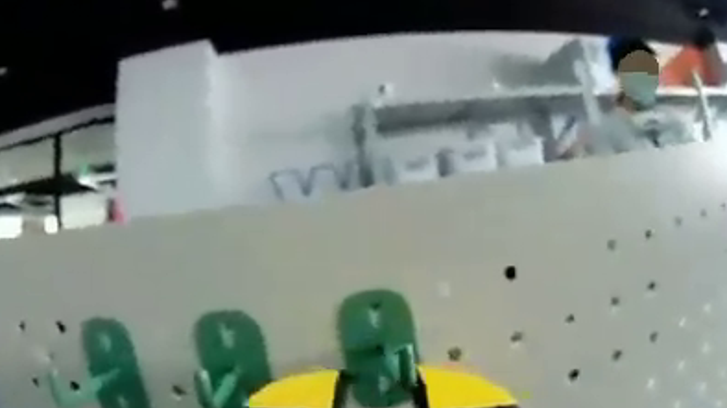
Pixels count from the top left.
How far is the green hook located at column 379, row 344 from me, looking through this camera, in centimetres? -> 12.9 centimetres.
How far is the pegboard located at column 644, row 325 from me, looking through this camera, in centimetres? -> 14.3 centimetres.
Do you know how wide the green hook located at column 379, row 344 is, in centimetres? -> About 2.6 centimetres across.
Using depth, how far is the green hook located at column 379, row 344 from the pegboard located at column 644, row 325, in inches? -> Best guess: 5.0 inches.
